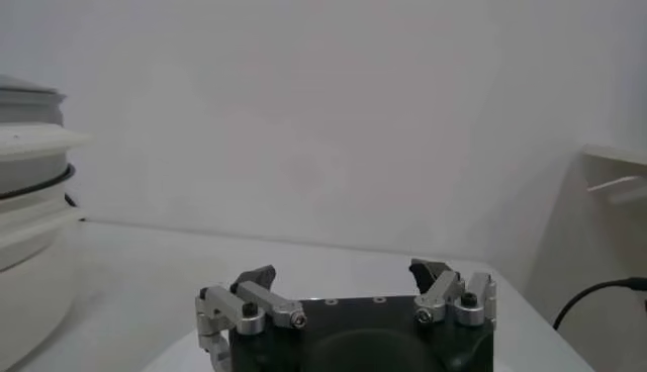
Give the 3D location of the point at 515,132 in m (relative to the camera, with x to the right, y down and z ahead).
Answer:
(0.291, -0.091, 0.510)

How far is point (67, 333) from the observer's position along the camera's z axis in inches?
12.42

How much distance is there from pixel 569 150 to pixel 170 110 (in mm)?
636

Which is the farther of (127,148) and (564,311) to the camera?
(127,148)

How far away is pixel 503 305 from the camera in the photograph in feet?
1.433

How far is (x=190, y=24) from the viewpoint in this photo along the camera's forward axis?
508mm

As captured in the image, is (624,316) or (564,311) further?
(624,316)

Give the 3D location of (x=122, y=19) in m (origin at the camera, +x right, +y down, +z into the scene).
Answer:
(-0.317, -0.268, 0.513)

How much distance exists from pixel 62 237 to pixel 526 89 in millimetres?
608

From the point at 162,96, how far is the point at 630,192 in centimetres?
71.9

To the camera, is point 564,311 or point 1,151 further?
point 564,311

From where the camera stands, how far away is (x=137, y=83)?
53.5cm

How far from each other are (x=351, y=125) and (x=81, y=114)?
450 mm

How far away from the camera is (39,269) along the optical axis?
0.281 meters

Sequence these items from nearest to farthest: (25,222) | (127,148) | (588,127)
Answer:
(25,222), (588,127), (127,148)

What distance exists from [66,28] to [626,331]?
3.365ft

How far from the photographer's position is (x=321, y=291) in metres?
0.433

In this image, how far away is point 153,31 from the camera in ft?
1.687

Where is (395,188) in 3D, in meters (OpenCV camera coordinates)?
(0.114, -0.006, 0.548)

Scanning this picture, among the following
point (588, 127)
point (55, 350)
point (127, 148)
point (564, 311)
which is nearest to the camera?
point (55, 350)

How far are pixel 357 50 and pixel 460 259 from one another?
0.383 m

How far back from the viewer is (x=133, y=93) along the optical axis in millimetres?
540

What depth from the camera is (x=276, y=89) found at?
522mm
